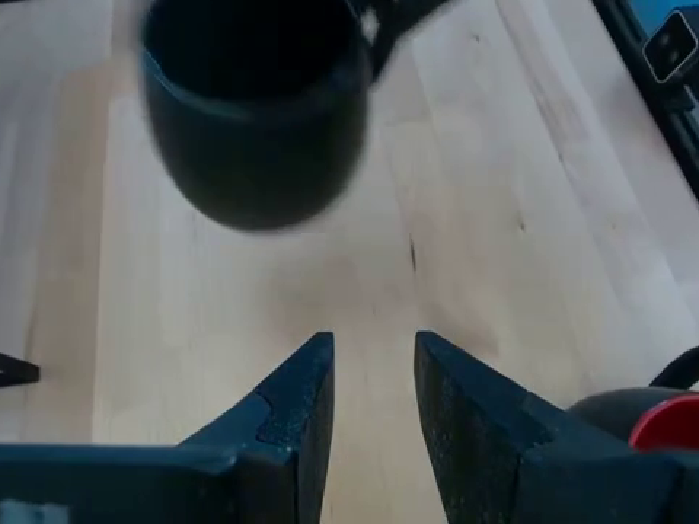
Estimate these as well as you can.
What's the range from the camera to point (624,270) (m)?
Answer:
~0.354 m
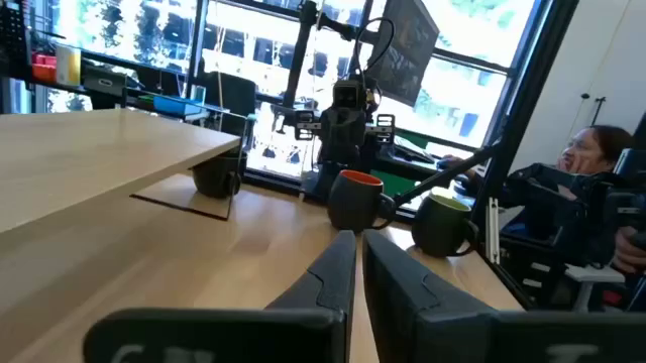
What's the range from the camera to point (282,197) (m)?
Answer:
~0.746 m
